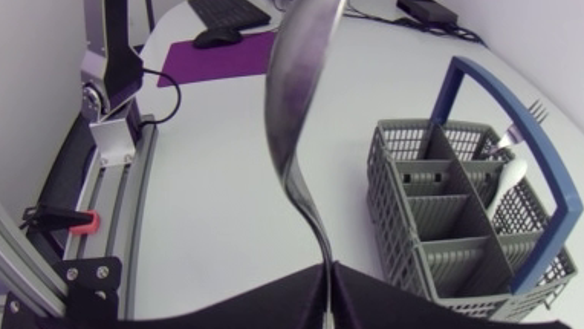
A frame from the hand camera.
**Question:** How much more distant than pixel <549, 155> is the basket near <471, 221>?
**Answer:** ~4 inches

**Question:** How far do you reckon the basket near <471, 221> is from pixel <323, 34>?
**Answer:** ~11 inches

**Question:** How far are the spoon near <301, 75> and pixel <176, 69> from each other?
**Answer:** ~29 inches

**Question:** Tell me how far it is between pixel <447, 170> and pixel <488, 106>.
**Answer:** ~16 inches

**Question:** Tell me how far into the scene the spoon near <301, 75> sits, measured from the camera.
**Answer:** ~3 inches

